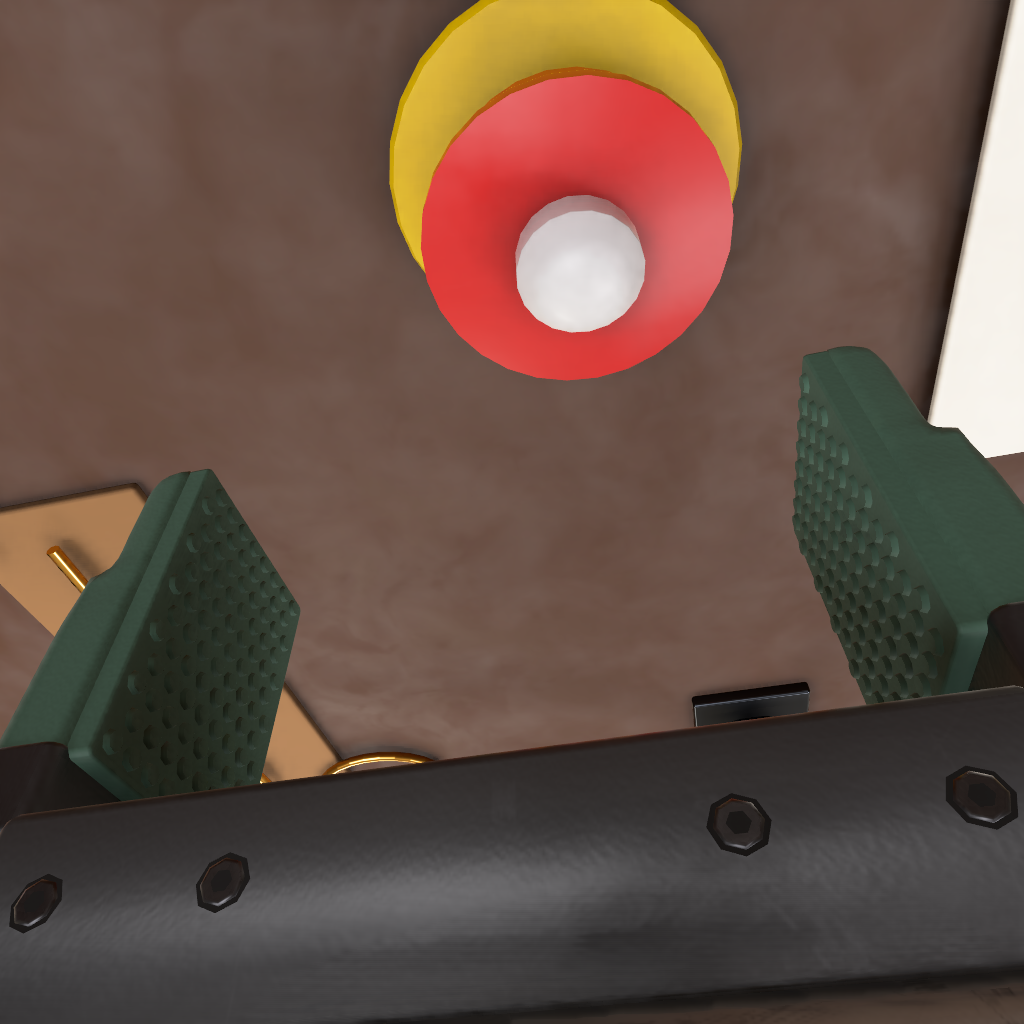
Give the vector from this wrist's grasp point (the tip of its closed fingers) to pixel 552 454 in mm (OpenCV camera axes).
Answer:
(17, -23, 203)

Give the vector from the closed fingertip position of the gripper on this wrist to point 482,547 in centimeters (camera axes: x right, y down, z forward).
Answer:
(-1.5, 2.0, 24.3)

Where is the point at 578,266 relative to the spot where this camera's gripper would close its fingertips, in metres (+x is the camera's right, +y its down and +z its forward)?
(0.016, -0.058, 0.055)

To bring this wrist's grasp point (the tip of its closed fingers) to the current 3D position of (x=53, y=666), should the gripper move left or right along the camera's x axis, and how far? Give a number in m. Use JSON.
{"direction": "left", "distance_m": 0.060}

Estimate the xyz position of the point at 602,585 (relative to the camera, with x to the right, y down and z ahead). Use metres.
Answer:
(0.047, 0.038, 0.396)

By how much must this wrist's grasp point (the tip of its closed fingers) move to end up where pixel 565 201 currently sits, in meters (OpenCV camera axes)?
(0.013, -0.077, 0.061)

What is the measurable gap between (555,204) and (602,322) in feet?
0.105

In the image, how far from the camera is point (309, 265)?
0.273 m

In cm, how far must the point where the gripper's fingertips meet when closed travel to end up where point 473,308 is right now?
10.6

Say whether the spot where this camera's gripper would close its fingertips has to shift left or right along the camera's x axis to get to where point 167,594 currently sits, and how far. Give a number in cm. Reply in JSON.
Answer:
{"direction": "left", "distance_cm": 5.0}

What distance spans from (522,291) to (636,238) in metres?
0.032

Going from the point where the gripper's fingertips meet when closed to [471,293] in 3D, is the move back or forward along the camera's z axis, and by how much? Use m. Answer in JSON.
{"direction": "forward", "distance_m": 0.085}

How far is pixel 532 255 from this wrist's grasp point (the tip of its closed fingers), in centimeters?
8.7

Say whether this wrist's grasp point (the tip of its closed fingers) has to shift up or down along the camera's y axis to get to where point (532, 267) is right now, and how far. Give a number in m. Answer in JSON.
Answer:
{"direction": "up", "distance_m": 0.060}

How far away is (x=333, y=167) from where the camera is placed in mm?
250

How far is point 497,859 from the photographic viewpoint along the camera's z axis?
0.061 metres

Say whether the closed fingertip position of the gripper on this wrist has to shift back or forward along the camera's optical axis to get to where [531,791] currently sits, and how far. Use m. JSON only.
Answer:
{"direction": "back", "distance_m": 0.067}

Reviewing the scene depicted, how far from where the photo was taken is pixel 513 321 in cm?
22.1

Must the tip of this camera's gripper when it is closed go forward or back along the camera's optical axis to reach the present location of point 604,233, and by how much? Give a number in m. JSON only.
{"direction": "forward", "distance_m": 0.055}

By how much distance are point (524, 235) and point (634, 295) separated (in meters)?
0.033
